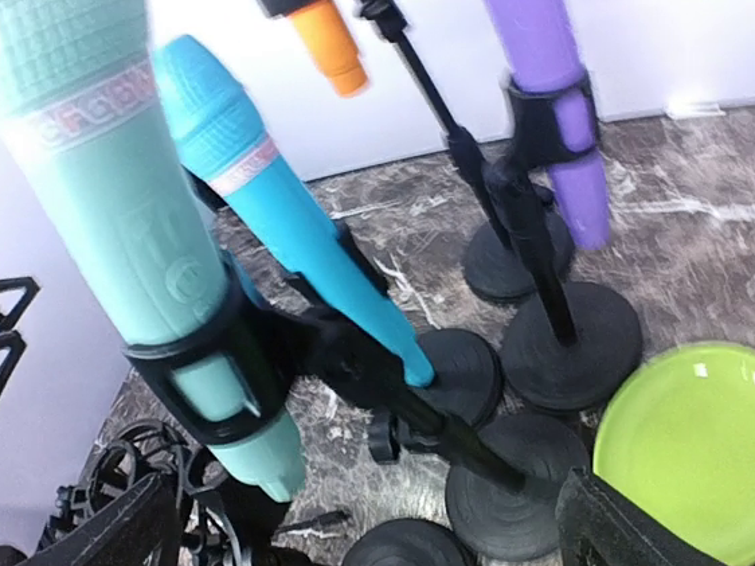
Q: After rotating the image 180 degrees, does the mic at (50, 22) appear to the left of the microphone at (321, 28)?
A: no
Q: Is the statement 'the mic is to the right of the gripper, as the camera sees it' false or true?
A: false
